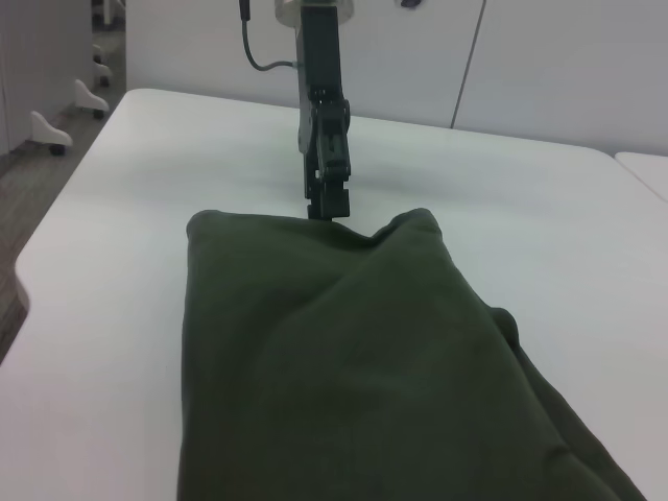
- Let me know the depth of the spot at (463,326). Measure in cm. Roughly is fine. Just the number.
= 35
- From where the camera sits, does the spot at (158,324) lie nearer than the spot at (165,177)? Yes or no?
= Yes.
- At what distance from the camera does the spot at (245,82) appear? Measure in cm. Roughly is fine. Just the number.
= 77
